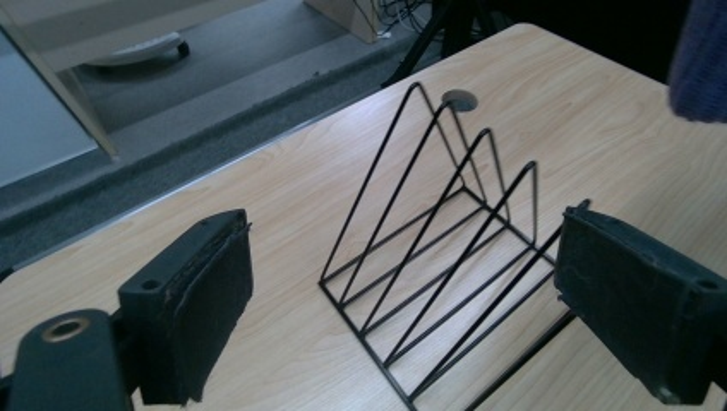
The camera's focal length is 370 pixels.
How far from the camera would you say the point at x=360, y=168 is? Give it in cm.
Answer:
43.2
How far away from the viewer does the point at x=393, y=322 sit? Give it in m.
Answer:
0.322
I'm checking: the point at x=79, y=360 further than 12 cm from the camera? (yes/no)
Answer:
No.
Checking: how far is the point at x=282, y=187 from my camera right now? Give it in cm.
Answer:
41.6
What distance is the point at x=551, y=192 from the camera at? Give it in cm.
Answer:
40.6
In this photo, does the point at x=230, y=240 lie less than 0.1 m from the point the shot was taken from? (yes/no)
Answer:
Yes.
